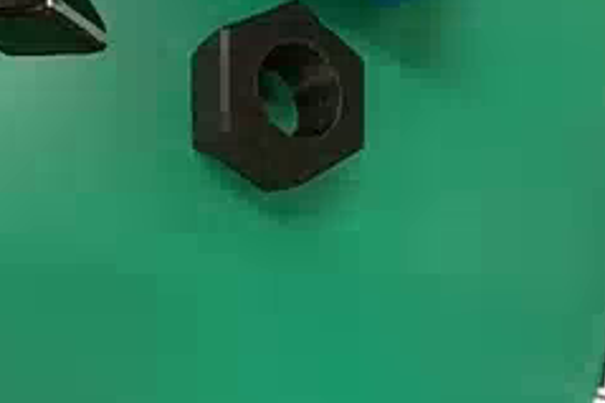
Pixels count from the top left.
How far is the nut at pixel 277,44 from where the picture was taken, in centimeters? Looks like 27.7 cm.
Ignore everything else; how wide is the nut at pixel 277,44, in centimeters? Somewhere near 9.1 cm.
